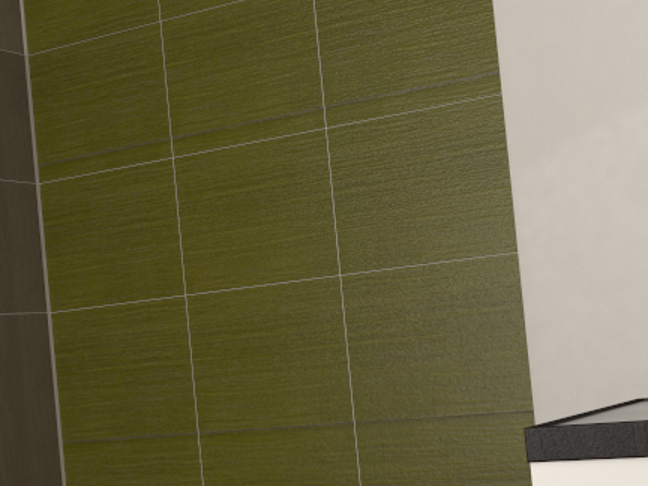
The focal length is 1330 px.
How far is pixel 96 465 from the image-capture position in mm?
4096

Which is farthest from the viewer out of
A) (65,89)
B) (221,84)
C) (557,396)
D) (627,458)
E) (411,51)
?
(65,89)

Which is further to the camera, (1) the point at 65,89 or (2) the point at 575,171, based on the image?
(1) the point at 65,89

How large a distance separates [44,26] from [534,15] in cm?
162

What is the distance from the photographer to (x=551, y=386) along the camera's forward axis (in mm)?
3425

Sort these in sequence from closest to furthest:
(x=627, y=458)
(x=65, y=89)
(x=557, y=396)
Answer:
1. (x=627, y=458)
2. (x=557, y=396)
3. (x=65, y=89)

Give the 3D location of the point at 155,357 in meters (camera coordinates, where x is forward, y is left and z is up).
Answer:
(4.00, 0.51, -0.35)

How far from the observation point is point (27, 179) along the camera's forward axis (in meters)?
4.19

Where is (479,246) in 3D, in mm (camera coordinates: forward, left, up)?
(3530, -408, -11)

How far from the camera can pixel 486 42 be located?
354cm

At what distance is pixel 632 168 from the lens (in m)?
3.35

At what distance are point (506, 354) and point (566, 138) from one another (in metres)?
0.57

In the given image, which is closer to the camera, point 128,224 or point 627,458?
point 627,458

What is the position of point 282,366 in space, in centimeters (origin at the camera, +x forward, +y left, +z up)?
(379, 12, -35)

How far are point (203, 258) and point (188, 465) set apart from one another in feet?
2.04

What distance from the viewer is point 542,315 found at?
3.44m

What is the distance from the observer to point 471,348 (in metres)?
3.53

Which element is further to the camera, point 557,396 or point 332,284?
point 332,284

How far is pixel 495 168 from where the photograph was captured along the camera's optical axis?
352 centimetres

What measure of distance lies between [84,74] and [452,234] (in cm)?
134

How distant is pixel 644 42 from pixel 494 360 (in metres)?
0.88

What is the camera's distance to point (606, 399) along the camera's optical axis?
336 centimetres

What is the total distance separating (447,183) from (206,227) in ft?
2.53
